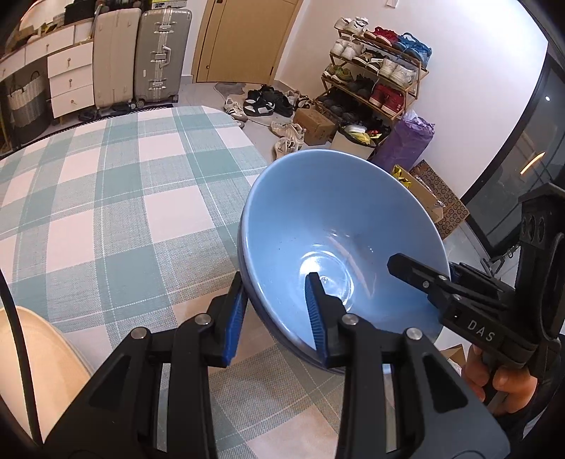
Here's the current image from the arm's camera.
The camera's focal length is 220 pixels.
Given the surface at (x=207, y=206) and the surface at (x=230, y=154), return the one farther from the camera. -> the surface at (x=230, y=154)
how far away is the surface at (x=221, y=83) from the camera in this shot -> 2.407m
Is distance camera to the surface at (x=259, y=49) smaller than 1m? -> no
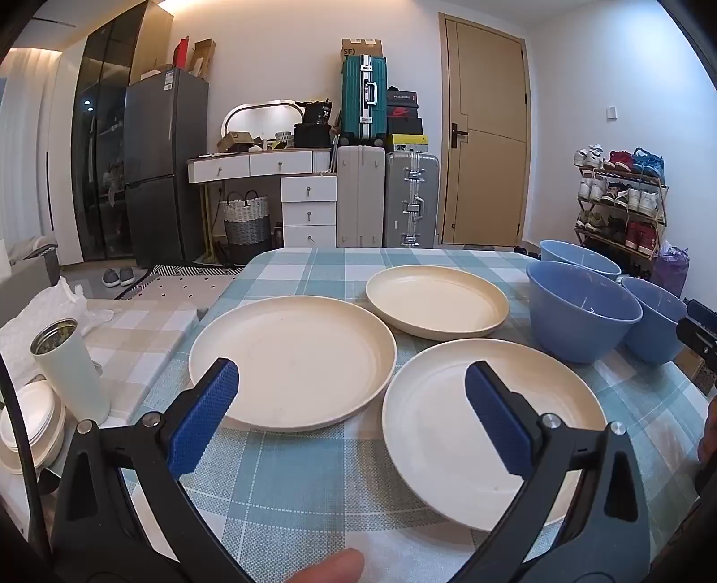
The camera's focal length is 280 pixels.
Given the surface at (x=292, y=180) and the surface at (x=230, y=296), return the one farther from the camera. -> the surface at (x=292, y=180)
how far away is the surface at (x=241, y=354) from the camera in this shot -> 0.321m
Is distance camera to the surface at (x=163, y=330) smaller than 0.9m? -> yes
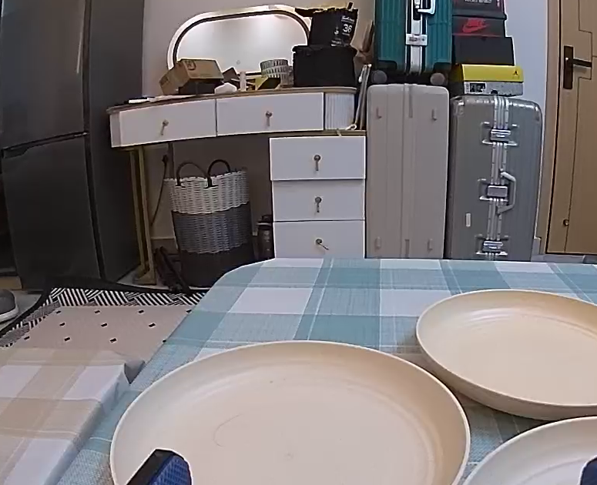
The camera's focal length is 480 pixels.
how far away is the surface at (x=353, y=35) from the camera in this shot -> 2.414m
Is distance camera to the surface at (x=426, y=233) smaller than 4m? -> yes
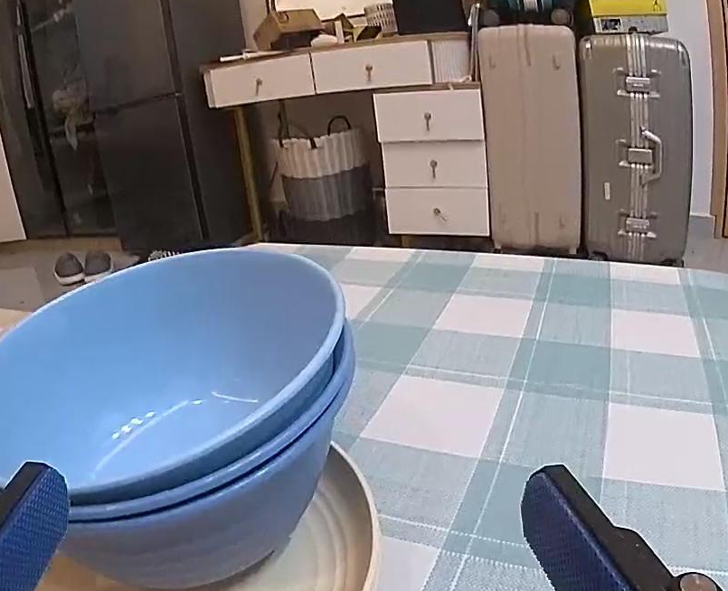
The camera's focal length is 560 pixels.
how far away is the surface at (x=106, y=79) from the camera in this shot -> 2.225m
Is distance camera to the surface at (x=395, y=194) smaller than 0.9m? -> no
